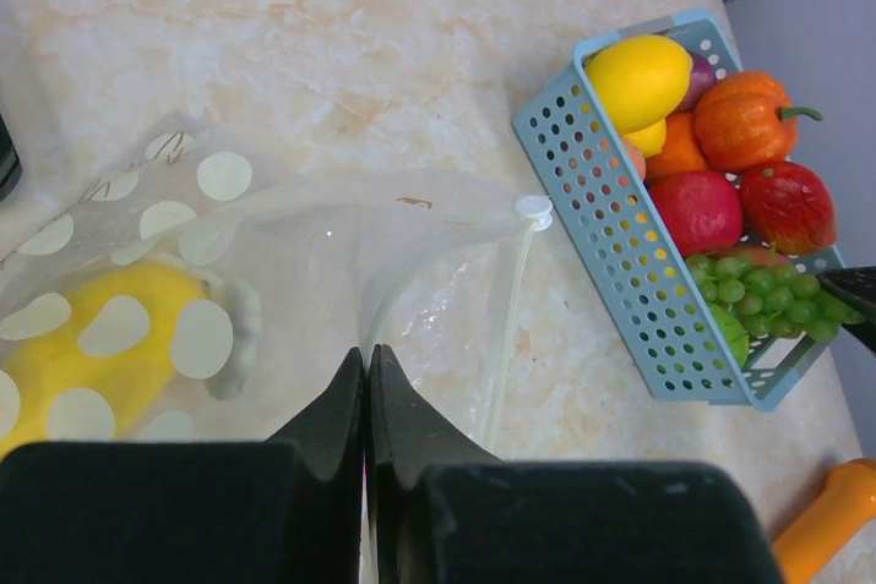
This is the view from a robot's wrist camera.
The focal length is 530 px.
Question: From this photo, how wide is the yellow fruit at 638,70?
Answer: About 6.9 cm

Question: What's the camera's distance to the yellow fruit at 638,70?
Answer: About 36.4 cm

